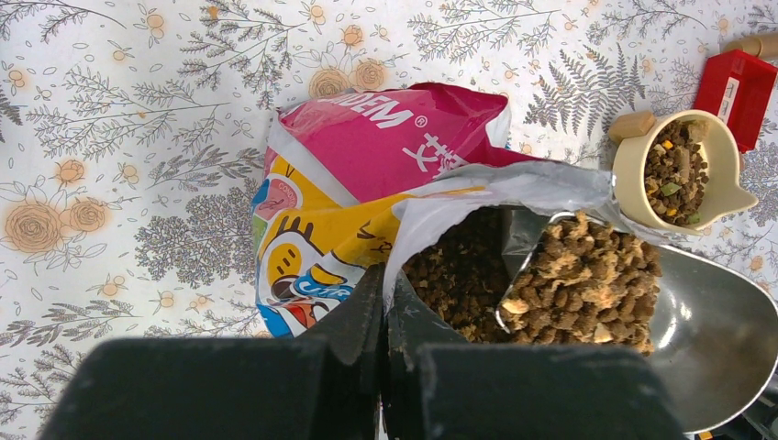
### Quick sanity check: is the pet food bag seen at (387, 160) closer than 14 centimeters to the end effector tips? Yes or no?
Yes.

